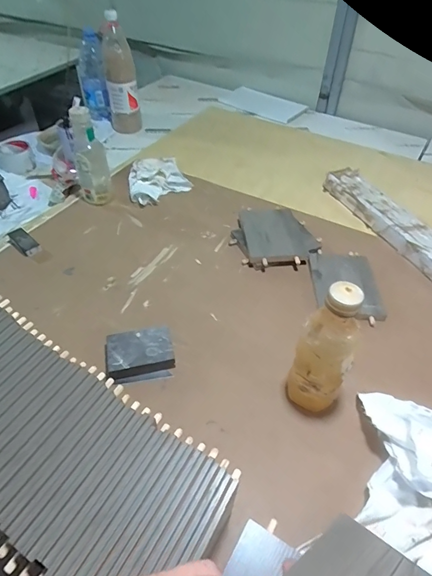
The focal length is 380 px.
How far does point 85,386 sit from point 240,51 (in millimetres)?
1367

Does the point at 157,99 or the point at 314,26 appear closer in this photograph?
the point at 314,26

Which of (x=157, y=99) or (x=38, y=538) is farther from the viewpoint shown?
(x=157, y=99)

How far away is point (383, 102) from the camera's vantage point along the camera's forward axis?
49.20 inches

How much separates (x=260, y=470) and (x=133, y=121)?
1049 mm

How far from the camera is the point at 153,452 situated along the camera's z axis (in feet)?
1.304

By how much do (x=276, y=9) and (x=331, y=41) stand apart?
216mm

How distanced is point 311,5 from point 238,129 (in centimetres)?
45.6

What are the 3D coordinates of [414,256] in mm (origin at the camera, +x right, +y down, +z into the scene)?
(404, -64, 775)

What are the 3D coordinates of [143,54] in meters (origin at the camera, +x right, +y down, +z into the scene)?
(-0.275, -0.883, 1.436)

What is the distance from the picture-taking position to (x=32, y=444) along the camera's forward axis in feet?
1.324

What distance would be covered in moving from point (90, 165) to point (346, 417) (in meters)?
0.705

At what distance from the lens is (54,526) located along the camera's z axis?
0.352 metres

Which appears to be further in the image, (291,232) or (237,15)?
(237,15)

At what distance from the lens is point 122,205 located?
2.896ft

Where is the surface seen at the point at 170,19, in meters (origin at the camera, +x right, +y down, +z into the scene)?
(-0.161, -0.944, 1.339)

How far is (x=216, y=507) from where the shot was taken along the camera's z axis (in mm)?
362

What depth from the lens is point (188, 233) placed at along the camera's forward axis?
2.711 feet

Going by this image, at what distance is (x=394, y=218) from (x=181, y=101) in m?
0.928

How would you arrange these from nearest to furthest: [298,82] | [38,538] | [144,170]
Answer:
1. [38,538]
2. [144,170]
3. [298,82]

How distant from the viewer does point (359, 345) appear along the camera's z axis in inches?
25.35

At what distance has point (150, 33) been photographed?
1.379 meters

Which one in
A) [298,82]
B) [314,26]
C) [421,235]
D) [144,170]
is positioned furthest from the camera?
[298,82]
